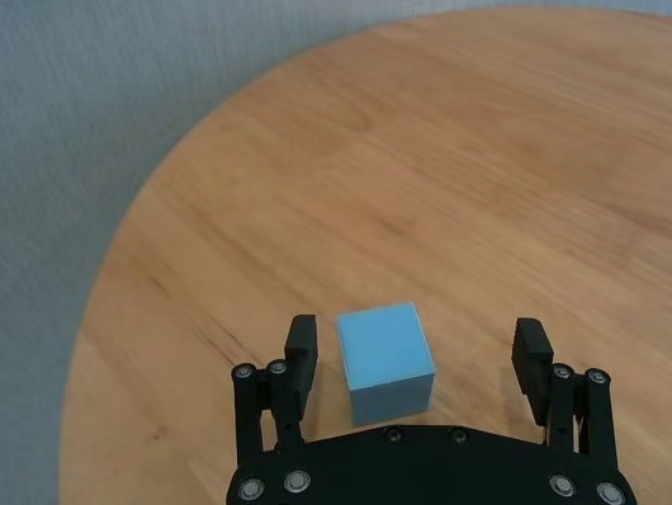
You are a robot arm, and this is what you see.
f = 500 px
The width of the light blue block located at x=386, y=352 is 0.030 m.
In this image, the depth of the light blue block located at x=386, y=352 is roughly 0.173 m.
